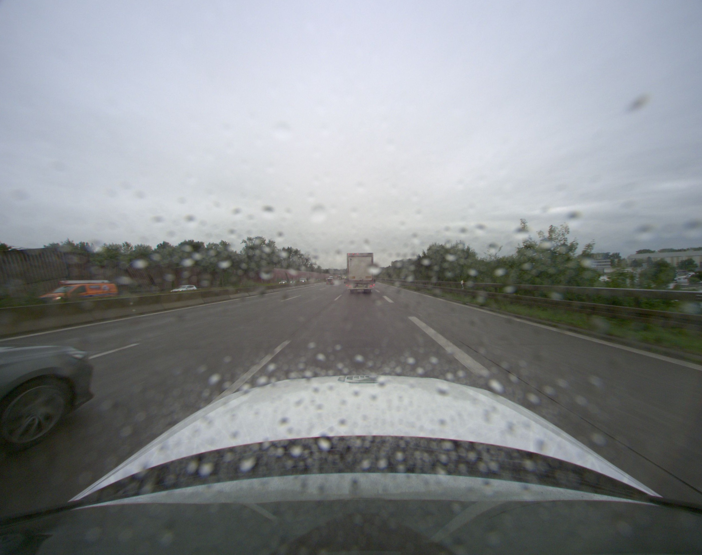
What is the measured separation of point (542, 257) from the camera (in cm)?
1899

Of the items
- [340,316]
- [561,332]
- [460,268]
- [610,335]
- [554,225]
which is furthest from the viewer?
[460,268]

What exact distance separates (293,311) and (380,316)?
446cm

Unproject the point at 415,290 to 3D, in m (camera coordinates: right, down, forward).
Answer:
(6.49, 1.55, 28.71)

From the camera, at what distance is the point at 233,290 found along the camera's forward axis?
2171 cm

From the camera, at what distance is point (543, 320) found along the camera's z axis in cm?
850

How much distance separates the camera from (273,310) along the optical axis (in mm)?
12636

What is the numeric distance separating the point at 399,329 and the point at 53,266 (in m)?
37.9

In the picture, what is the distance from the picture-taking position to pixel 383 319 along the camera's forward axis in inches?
378

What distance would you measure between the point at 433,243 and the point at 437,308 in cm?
3169

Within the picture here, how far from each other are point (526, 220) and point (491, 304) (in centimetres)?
1094

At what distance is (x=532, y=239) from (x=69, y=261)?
149ft

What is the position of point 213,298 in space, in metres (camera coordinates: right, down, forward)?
(-9.94, 1.54, 18.33)

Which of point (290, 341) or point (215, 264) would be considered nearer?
point (290, 341)

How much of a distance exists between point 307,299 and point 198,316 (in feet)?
27.5

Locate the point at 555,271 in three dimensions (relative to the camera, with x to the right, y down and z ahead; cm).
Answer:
(1292, -29, 1703)

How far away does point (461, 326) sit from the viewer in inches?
313

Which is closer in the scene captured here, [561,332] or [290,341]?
[290,341]

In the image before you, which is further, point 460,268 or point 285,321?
point 460,268

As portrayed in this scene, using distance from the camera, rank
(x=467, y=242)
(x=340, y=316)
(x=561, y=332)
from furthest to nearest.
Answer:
(x=467, y=242), (x=340, y=316), (x=561, y=332)

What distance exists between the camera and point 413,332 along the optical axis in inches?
283

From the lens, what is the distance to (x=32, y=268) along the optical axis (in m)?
25.3

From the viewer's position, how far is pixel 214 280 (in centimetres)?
5576
